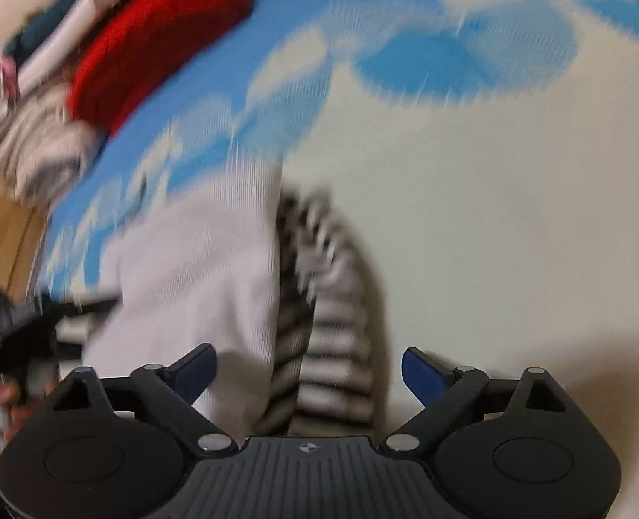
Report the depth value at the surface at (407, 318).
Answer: 7.3 inches.
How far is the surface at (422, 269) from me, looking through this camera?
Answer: 7.7 inches.
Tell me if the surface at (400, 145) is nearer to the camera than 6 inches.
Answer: Nope.
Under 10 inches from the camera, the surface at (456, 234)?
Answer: Yep.
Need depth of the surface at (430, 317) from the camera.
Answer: 7.1 inches.
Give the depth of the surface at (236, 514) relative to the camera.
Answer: 1.4 inches.
